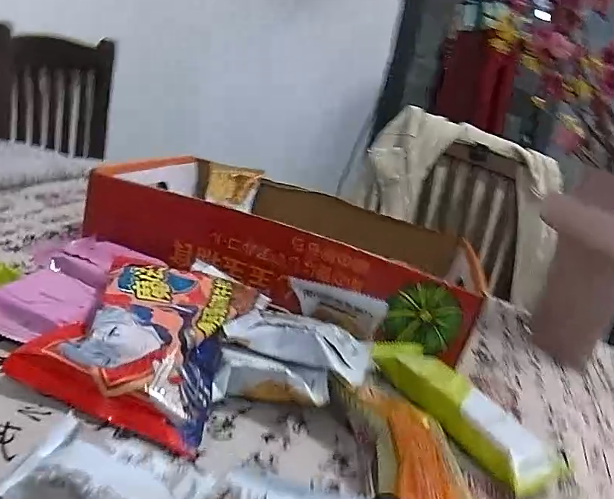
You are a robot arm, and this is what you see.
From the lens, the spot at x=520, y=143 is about 74.9 in away.
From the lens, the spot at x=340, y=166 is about 77.3 in away.
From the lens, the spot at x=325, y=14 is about 74.1 in away.
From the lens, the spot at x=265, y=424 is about 10.9 in away.
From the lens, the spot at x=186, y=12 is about 63.9 in away.
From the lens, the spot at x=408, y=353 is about 14.6 in away.
